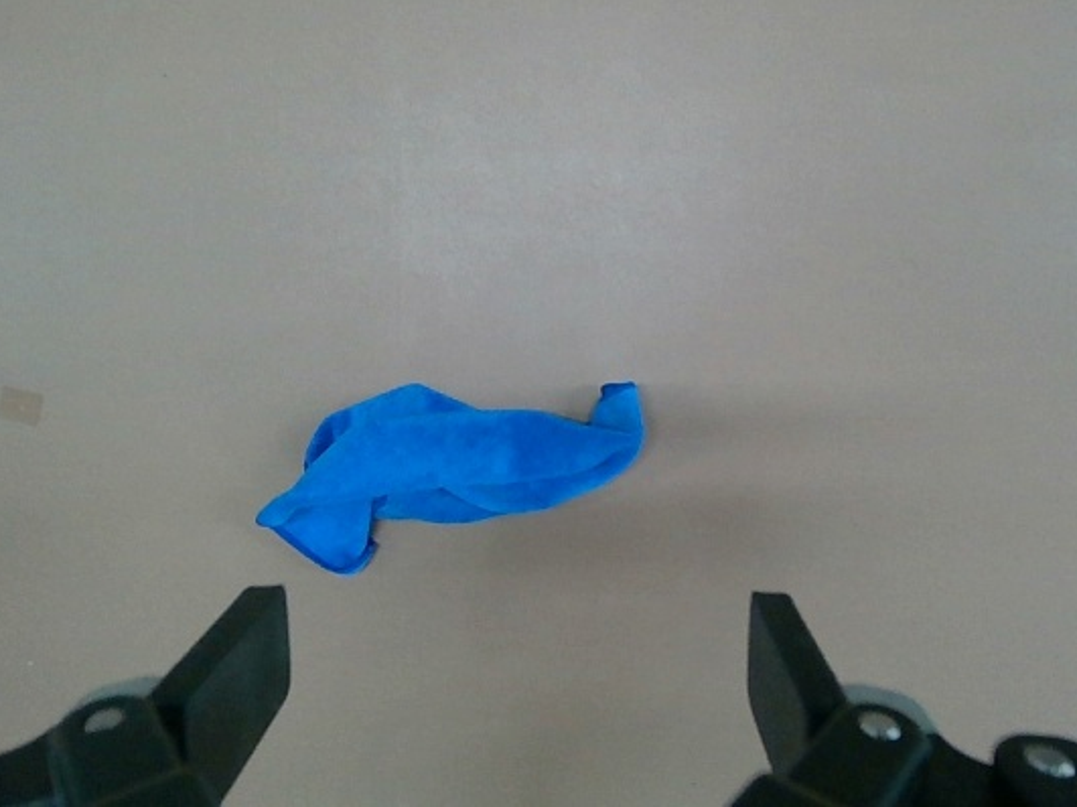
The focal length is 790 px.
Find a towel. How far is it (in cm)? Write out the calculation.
Pixel: (412, 453)
Edges: (257, 519), (637, 394)
Apparent span = √((637 - 257)² + (519 - 394)²) = 400 px
True span ≈ 27.9 cm
Distance from the camera = focal length · true span / apparent span = 790 · 27.9 / 400 = 55.1 cm
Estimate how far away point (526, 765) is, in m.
0.59
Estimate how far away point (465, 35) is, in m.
0.56
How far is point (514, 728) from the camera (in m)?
0.58
